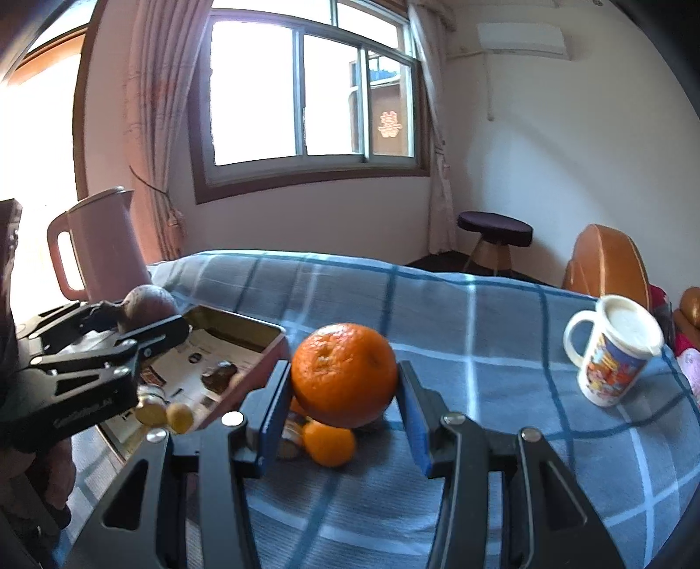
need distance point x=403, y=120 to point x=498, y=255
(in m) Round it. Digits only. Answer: 1.35
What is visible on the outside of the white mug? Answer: The mug bears a colourful printed picture.
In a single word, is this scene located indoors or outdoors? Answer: Indoors
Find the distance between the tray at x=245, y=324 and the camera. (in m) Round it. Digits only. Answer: 0.29
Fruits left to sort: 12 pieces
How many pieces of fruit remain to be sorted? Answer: There are 12 pieces of fruit left to sort.
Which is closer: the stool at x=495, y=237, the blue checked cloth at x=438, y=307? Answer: blue checked cloth
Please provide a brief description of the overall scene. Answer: A gripper holds an orange citrus fruit above a table covered with a blue checked cloth. A pink kettle and a rectangular container with small items are on the left, while a white mug stands on the right. A window with curtains, a dark-topped stool and a wall-mounted air conditioner are visible in the background.
